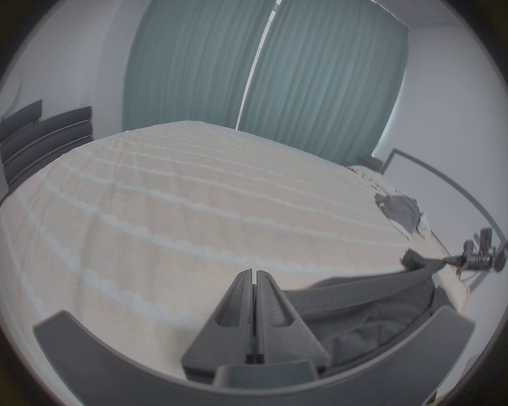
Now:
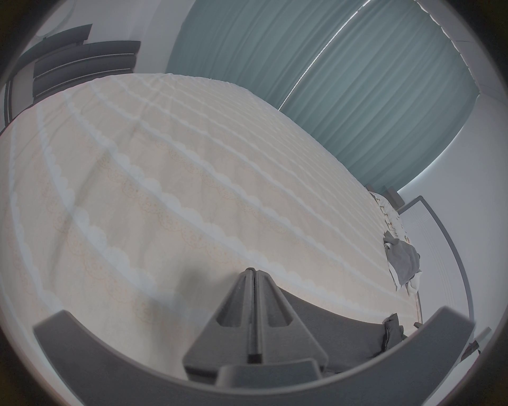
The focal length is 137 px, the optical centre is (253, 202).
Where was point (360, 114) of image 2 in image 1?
[309, 102]
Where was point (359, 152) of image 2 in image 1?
[322, 136]
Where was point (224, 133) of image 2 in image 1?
[191, 168]
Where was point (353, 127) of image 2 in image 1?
[307, 116]
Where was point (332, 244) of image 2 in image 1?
[322, 225]
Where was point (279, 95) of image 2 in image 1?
[232, 114]
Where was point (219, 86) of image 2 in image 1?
[174, 127]
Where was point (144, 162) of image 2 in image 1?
[129, 216]
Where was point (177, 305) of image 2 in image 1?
[193, 323]
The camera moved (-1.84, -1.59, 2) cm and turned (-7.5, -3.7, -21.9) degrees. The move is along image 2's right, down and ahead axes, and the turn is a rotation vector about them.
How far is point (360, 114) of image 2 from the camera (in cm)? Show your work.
Match in image 1: (309, 102)
Lens distortion: too large to triangulate
Estimated depth ≈ 98.1 cm
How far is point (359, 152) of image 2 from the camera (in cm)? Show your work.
Match in image 1: (322, 136)
Lens distortion: too large to triangulate
Estimated depth ≈ 121.0 cm
